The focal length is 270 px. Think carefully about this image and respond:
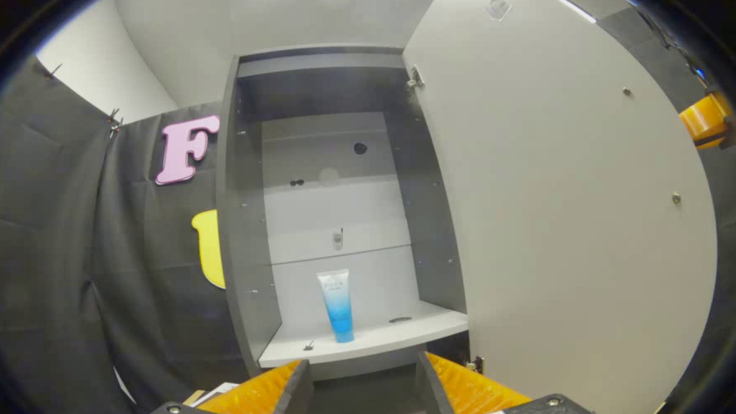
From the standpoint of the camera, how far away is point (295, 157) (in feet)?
2.572

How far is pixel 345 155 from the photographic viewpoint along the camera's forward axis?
32.36 inches

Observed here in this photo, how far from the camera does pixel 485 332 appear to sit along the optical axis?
37.1 cm

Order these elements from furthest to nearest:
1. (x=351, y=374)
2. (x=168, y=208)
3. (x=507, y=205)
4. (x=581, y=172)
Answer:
(x=168, y=208)
(x=351, y=374)
(x=507, y=205)
(x=581, y=172)

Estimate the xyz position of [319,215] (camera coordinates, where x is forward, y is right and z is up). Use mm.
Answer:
(753, -140, -27)

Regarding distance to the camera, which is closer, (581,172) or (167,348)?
(581,172)

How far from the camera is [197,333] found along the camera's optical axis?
0.762 m

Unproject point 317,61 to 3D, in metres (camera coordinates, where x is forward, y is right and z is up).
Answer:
(0.544, -0.116, 0.399)

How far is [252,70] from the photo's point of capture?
49.6 centimetres

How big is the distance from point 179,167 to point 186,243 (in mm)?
399

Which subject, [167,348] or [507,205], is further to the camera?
[167,348]

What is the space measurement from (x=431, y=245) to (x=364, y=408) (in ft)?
1.511

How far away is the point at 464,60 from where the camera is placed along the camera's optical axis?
0.366 m

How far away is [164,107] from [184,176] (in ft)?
7.568

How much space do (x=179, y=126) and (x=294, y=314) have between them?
1128 millimetres

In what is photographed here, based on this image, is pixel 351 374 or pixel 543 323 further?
pixel 351 374

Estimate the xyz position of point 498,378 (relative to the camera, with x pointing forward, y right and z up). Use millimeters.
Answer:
(317, 226, -319)

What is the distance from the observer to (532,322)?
0.274 meters

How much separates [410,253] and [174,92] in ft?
11.020

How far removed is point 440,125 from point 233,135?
400 millimetres

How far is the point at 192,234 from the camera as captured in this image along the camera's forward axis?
88.1cm

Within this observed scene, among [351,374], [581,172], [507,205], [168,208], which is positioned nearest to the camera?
[581,172]

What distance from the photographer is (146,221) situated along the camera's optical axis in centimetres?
83.2
